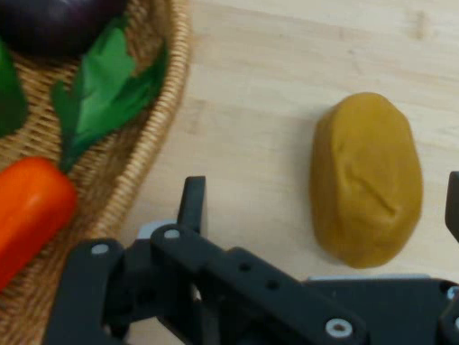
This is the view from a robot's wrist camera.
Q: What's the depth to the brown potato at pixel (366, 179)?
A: Roughly 27.6 centimeters
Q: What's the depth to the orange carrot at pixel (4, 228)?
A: Roughly 26.8 centimeters
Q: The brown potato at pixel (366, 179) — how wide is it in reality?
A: Roughly 6.3 centimeters
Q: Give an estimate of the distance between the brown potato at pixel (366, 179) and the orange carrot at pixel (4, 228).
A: Roughly 18.0 centimeters
